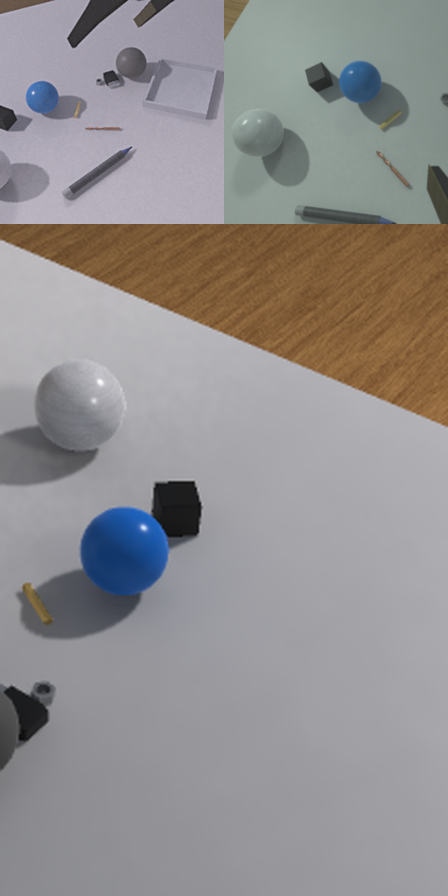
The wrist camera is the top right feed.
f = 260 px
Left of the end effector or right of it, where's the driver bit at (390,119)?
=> Confirmed: right.
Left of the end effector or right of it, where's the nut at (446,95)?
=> Confirmed: right.
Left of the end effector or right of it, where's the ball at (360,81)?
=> Confirmed: right.
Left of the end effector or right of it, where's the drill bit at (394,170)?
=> Confirmed: right.
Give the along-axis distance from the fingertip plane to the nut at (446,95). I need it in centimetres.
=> Something like 21.7 centimetres.
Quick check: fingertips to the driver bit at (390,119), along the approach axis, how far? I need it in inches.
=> I'd say 8.5 inches.
